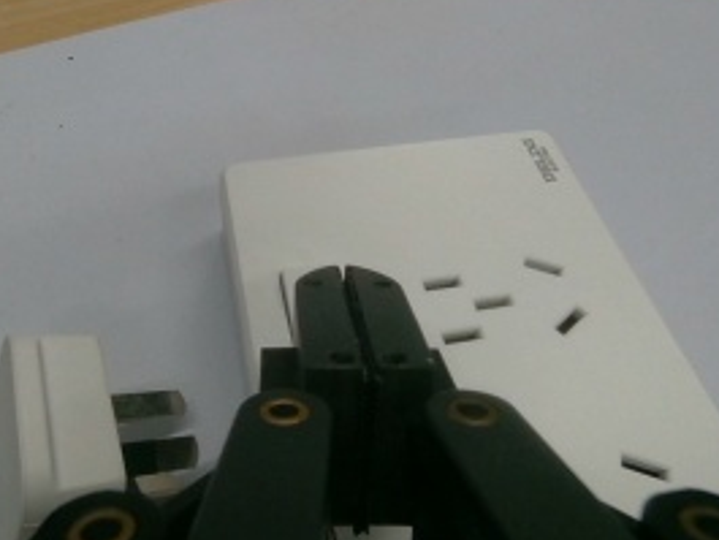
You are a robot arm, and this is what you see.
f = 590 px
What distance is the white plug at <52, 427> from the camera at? 3.6 inches
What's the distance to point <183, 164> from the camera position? 6.8 inches
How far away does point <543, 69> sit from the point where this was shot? 8.6 inches
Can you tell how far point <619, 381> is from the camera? 4.8 inches
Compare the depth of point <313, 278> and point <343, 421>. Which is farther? point <313, 278>
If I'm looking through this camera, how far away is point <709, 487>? 4.3 inches
